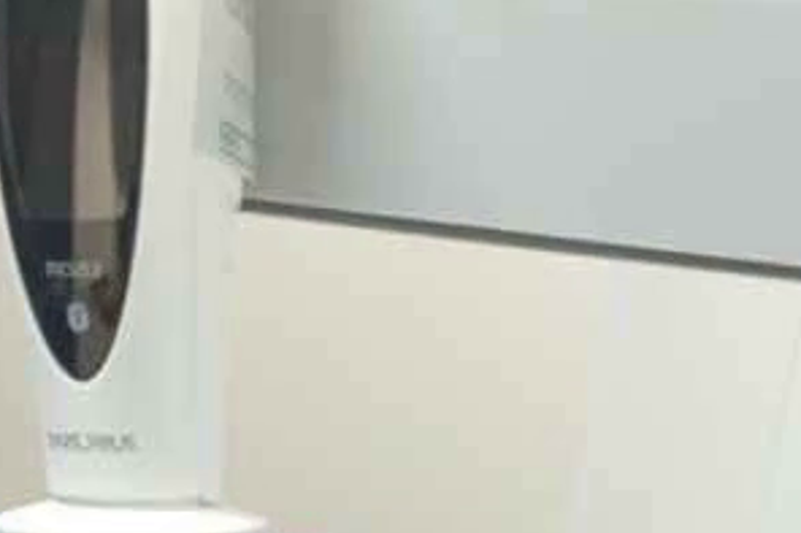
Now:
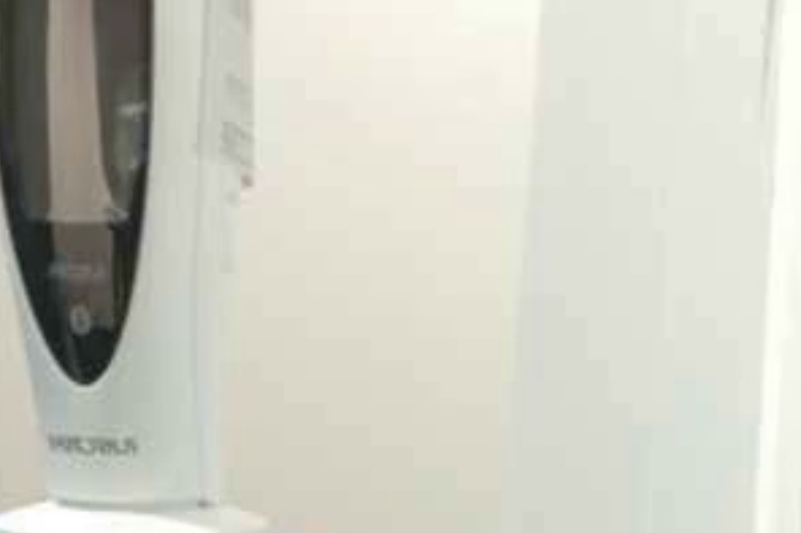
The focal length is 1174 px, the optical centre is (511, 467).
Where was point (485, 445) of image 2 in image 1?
[548, 447]
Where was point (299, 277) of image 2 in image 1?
[353, 244]
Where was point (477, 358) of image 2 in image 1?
[546, 351]
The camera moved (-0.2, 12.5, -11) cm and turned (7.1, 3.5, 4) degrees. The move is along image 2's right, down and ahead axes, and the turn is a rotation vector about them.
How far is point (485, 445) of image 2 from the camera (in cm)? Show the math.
In image 1: (548, 447)
Lens distortion: small
Corrected for the turn = (548, 447) rotated by (-7.1, -3.5, -4) degrees = (480, 593)
Disparity in y = 593 - 445 = 148 px
Pixels from centre = 593 - 467 = 126 px
Depth = (focal length * move down - pixels from centre * move ahead) / disparity = (1174 * 12.5 - 126 * (-11)) / 148 = (14675 - (-1386)) / 148 = 16061 / 148 = 108.5 cm
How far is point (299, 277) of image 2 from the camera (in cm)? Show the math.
In image 1: (353, 244)
Lens distortion: small
Corrected for the turn = (353, 244) rotated by (-7.1, -3.5, -4) degrees = (272, 404)
Disparity in y = 404 - 277 = 127 px
Pixels from centre = 404 - 467 = -63 px
Depth = (focal length * move down - pixels from centre * move ahead) / disparity = (1174 * 12.5 - (-63) * (-11)) / 127 = (14675 - 693) / 127 = 13982 / 127 = 110.1 cm
